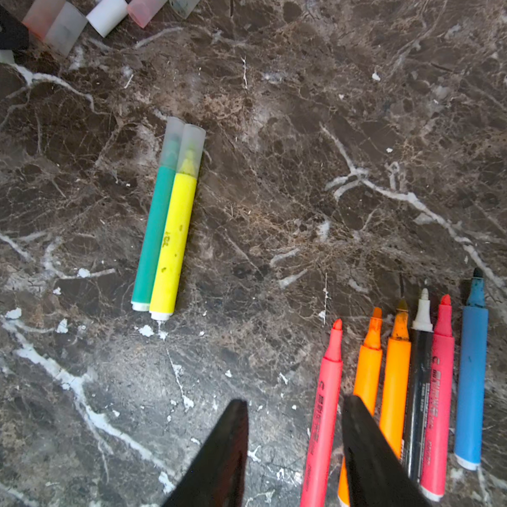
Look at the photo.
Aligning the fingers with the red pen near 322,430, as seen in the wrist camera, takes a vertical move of 9.5 cm down.
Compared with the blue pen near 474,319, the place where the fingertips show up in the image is lower.
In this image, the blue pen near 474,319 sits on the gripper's right.
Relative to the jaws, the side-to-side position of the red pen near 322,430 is 1.8 cm to the right.
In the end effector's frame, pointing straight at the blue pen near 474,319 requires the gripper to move down.
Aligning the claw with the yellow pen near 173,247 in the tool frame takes 8.7 cm to the left and 0.1 cm up.
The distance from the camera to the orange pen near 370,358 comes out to 19.2 cm.
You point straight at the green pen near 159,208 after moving 9.9 cm to the left and 2.3 cm up.
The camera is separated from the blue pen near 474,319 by 19.4 cm.
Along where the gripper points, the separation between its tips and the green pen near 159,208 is 13.3 cm.
